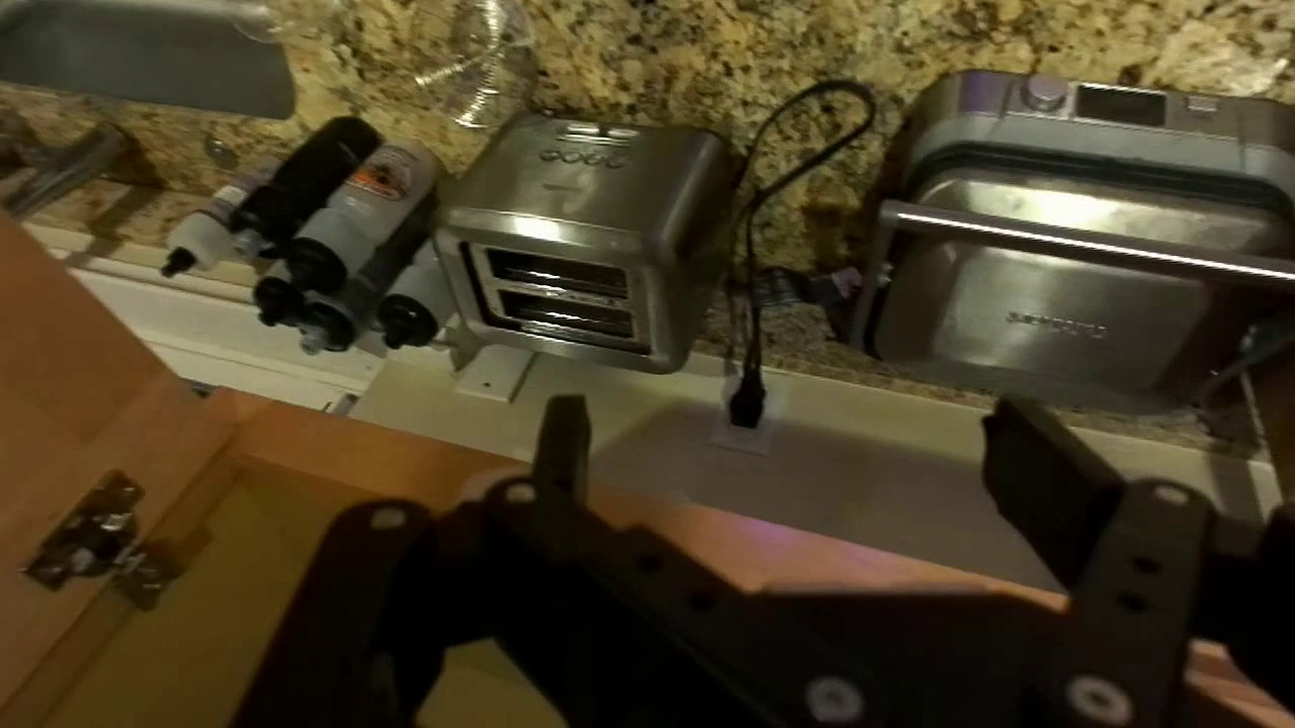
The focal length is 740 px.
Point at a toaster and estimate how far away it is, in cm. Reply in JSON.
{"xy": [587, 210], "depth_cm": 68.7}
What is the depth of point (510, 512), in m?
0.111
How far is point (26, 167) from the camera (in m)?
1.144
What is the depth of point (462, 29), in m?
0.772
